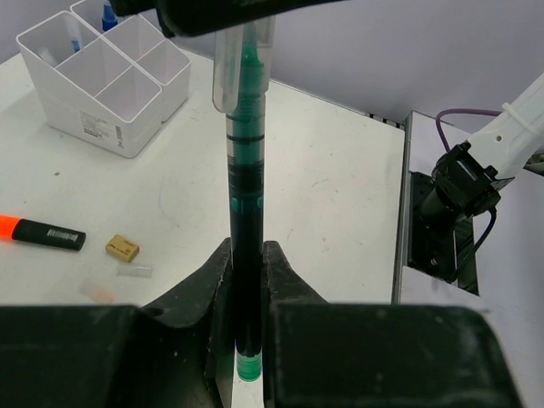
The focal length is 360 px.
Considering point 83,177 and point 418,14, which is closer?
point 83,177

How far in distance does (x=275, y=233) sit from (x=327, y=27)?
43.2 centimetres

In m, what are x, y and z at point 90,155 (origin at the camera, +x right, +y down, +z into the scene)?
(-0.261, -0.069, 0.507)

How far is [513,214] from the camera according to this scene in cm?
64.7

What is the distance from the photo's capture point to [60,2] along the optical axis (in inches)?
27.76

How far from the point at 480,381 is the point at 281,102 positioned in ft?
2.273

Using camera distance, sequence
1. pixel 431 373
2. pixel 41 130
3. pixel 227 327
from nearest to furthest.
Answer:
1. pixel 431 373
2. pixel 227 327
3. pixel 41 130

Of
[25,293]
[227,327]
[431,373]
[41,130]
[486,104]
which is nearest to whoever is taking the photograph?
[431,373]

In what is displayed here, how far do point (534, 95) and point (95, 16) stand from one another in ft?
1.917

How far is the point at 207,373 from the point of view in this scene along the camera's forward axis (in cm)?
6.2

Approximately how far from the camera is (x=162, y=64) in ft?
1.913

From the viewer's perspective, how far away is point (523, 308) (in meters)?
0.525

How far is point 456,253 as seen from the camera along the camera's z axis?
1.798 ft

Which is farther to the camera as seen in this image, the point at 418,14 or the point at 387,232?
the point at 418,14

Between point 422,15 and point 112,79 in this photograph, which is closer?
point 112,79

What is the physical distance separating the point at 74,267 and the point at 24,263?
5.4 cm

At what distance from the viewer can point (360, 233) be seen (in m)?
0.535

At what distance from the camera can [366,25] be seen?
66.4 centimetres

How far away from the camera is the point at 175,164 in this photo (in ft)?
1.753

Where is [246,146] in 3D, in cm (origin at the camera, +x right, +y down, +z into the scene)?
(-0.6, -1.5, 9.2)

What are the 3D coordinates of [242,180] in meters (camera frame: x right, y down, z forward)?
(-0.008, -0.006, 0.096)

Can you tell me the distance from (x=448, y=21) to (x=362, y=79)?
0.583 ft

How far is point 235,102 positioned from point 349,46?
69.2cm
